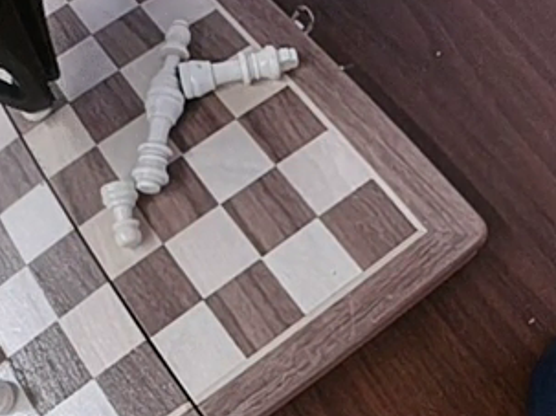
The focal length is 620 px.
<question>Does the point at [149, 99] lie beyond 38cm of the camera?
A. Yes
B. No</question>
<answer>B. No</answer>
